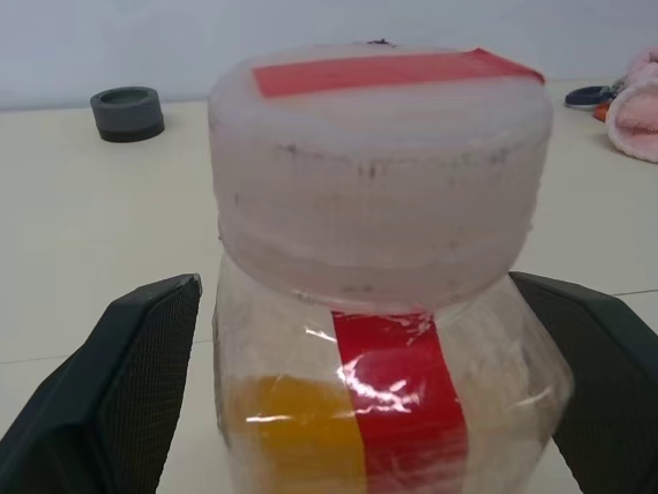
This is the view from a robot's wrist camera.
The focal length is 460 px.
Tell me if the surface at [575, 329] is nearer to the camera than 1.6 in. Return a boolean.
False
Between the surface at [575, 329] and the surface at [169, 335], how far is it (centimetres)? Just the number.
6.9
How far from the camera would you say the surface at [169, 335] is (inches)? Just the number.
3.1
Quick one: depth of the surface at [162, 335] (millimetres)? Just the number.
76
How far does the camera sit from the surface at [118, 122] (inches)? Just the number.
16.9
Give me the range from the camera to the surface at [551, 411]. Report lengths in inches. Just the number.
2.8
